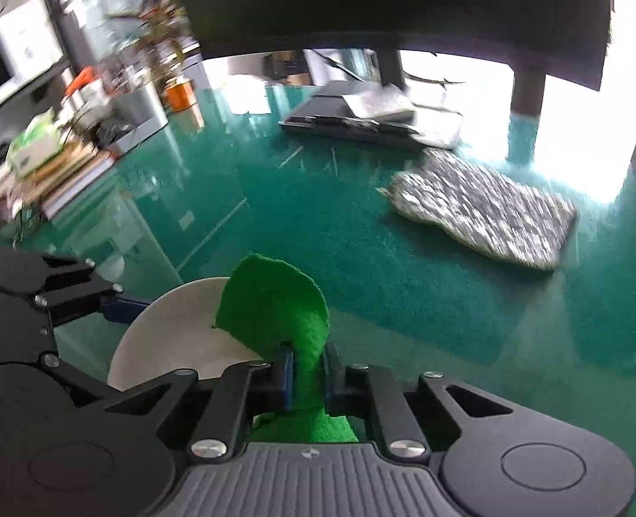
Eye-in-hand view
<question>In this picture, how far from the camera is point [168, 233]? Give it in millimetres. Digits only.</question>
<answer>315</answer>
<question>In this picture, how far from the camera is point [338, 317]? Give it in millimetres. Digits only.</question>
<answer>222</answer>
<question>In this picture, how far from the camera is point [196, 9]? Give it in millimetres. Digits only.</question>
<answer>361</answer>
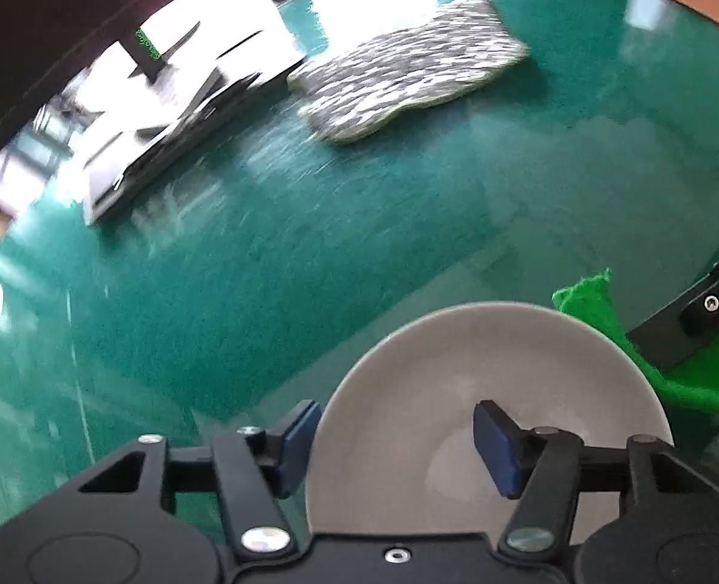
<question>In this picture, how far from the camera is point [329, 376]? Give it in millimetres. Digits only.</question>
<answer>205</answer>
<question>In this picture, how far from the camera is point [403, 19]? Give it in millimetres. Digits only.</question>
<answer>332</answer>
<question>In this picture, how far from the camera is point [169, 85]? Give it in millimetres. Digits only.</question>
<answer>354</answer>
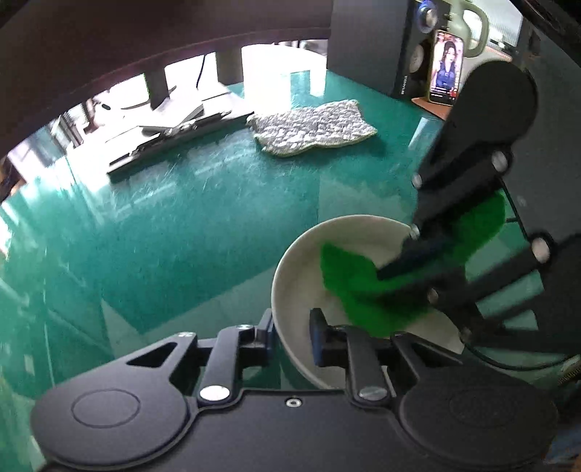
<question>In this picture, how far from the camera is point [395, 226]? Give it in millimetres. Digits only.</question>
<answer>162</answer>
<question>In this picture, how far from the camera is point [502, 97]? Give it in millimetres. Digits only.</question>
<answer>73</answer>
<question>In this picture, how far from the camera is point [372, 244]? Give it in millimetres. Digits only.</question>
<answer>170</answer>
